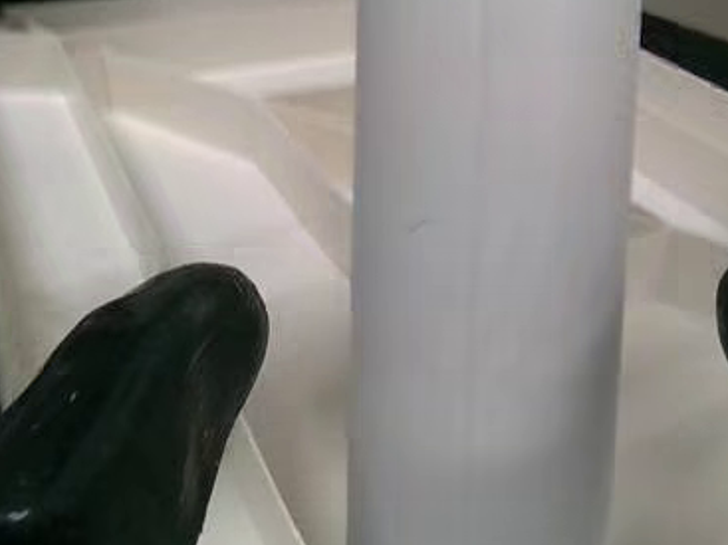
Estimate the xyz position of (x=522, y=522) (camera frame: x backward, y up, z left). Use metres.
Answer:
(-0.083, -0.025, -0.016)

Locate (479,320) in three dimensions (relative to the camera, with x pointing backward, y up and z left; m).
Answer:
(-0.084, -0.005, -0.012)

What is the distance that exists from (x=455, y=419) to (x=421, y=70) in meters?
0.037

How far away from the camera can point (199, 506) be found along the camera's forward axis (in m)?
0.087

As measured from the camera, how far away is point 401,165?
8.6 cm

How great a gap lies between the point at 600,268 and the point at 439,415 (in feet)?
0.077

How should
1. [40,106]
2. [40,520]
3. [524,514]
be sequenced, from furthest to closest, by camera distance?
[40,106], [524,514], [40,520]

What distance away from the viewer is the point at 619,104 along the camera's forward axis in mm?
88

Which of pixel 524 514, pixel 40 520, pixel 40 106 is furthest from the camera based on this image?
pixel 40 106

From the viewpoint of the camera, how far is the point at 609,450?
0.298 ft

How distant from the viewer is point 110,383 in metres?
0.070

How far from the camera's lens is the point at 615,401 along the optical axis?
9.1 centimetres

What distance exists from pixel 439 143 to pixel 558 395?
0.029 meters

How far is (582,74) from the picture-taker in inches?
3.31

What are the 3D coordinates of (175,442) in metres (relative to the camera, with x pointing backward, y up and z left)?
(-0.076, -0.015, 0.017)

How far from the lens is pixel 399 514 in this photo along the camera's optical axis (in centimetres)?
8.9

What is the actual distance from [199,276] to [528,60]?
0.146 feet

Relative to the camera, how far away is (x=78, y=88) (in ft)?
1.040

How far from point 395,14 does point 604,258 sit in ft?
0.115

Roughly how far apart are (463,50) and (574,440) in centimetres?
4.2

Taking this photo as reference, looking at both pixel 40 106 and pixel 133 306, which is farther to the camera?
pixel 40 106

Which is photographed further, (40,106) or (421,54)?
(40,106)

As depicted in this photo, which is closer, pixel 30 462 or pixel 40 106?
pixel 30 462
